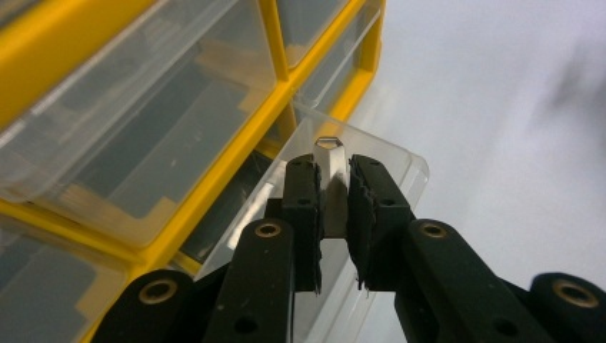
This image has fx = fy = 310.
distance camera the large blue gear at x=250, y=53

I can't tell, because I don't see any large blue gear.

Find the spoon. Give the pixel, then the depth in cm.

I can't answer that: there isn't a spoon in the photo.

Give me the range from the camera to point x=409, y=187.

16.0 centimeters

